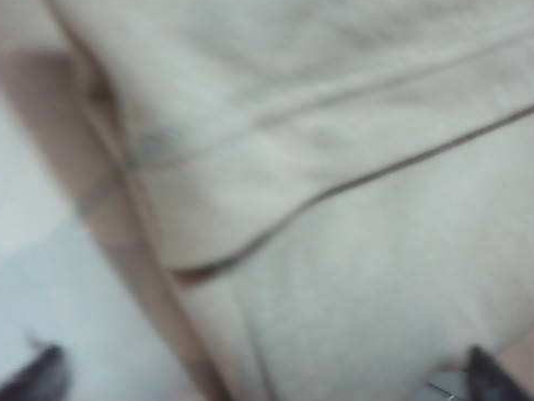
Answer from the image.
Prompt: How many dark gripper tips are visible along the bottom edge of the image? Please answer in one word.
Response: Two

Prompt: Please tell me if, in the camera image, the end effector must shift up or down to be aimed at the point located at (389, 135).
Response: In the picture, up.

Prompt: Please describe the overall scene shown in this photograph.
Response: The photograph is a blurry close-up of pale beige or greyish material with soft creases and a dark, curving line running across it. A brownish strip runs diagonally along the left side, beside a pale bluish-white area. Dark tips, probably belonging to the gripper, are visible at the two lower corners.

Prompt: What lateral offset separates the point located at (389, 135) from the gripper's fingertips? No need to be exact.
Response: About 30 mm to the right, I think.

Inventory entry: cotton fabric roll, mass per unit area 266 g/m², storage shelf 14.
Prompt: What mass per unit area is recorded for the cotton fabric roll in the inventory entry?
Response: The recorded mass per unit area is 266 g/m².

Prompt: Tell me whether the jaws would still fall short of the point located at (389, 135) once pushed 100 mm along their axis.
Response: No

